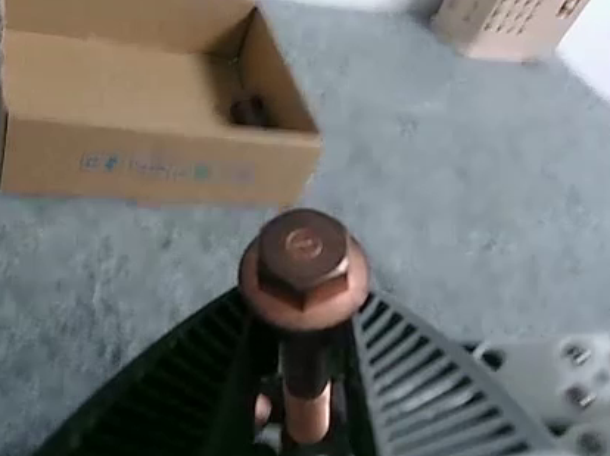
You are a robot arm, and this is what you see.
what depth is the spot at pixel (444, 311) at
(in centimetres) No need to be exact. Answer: 36 centimetres.
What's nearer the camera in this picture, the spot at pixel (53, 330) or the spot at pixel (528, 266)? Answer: The spot at pixel (53, 330).
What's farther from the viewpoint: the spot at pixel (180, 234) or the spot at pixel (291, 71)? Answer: The spot at pixel (291, 71).
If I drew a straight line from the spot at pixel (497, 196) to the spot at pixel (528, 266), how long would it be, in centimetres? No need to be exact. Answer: 7 centimetres.
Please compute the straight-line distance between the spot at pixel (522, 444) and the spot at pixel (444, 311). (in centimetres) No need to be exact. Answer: 28 centimetres.
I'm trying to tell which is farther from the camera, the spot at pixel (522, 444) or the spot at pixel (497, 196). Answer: The spot at pixel (497, 196).
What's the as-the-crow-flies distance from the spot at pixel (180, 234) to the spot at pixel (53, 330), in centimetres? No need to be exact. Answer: 8 centimetres.
